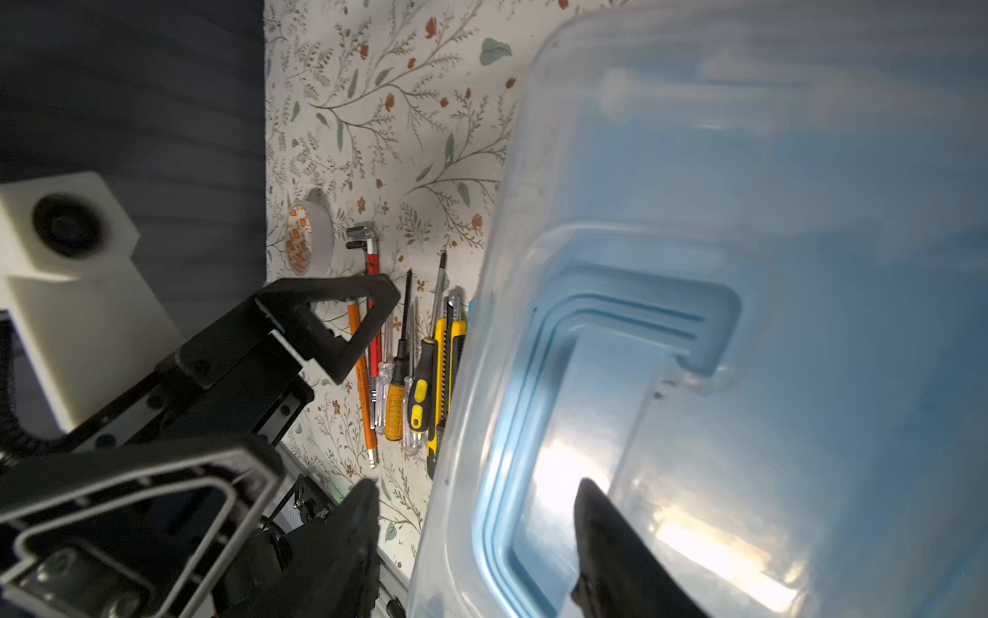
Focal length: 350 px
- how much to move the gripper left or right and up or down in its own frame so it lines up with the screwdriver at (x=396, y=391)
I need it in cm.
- left by 7.7 cm / down by 14.6 cm
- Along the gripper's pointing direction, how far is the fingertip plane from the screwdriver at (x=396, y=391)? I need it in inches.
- about 8.4 in
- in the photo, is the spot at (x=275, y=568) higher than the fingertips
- no
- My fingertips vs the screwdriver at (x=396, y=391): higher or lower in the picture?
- lower
